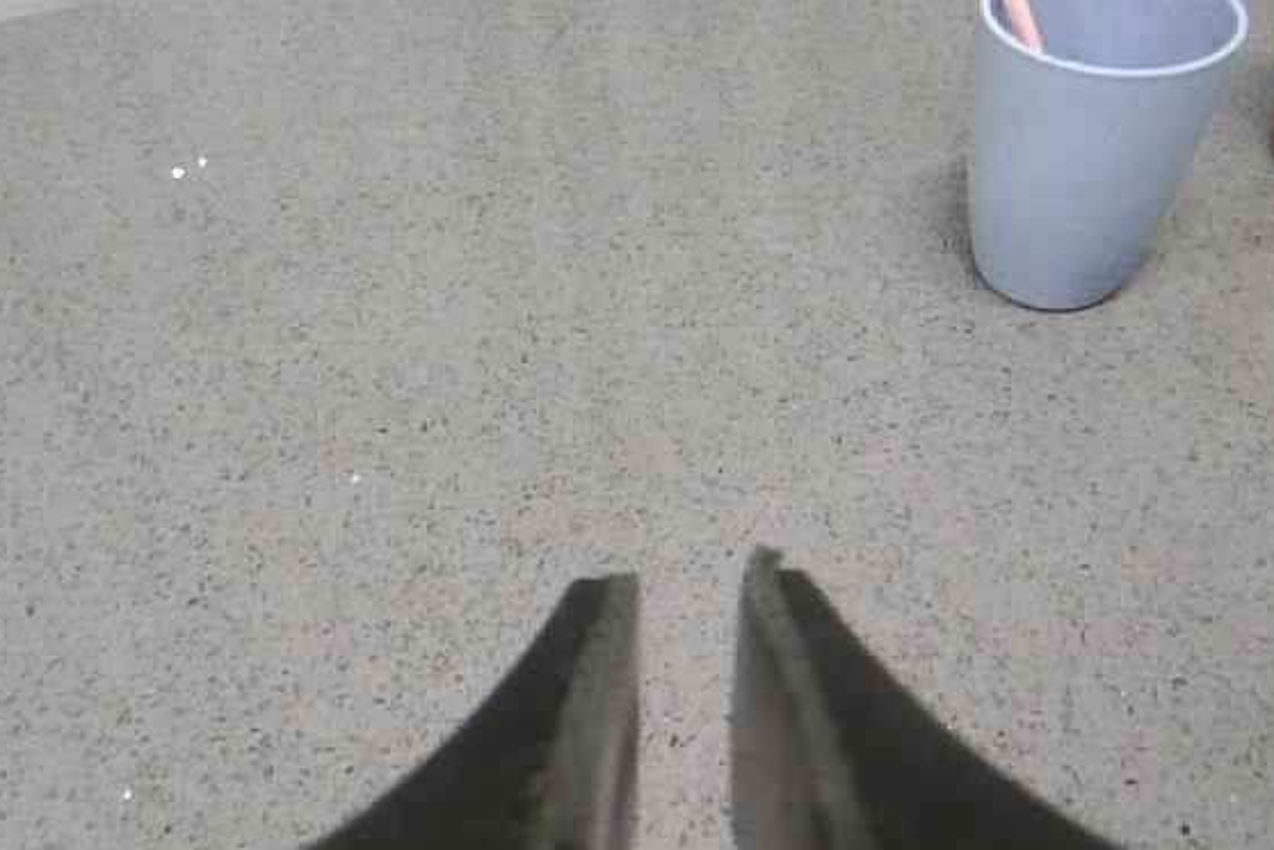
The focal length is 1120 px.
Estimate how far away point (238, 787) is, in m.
0.297
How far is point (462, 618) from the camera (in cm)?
33.0
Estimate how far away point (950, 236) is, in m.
0.439
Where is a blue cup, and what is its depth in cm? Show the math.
Location: (1090, 122)
Opposite edges: (976, 77), (1184, 170)
Size in the image = √((1184 − 976)² + (170 − 77)²) = 228 px
True size ≈ 7.1 cm
Depth = focal length × true size ÷ size in the image = 1120 × 7.1 ÷ 228 = 34.9 cm
